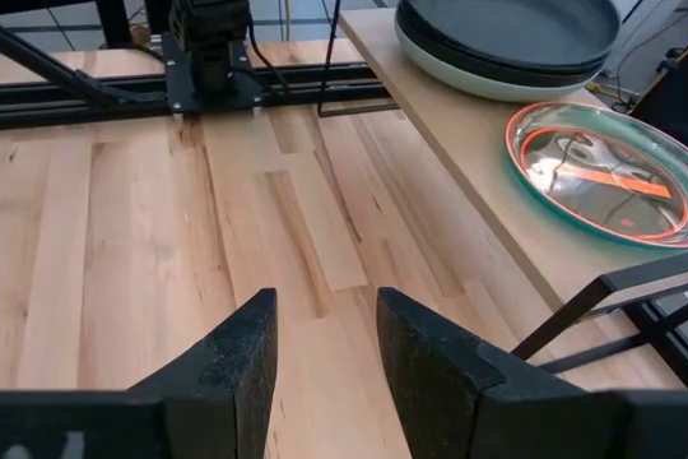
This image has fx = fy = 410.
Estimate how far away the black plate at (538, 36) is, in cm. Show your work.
Real span ≈ 16.7 cm
Edge pixels: (430, 36), (616, 36)
Apparent span = 616 - 430 = 186 px
Distance from the camera = focal length * real span / apparent span = 410 * 16.7 / 186 = 36.8 cm
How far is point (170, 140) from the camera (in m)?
0.529
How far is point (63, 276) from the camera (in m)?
0.395
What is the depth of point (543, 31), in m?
0.389
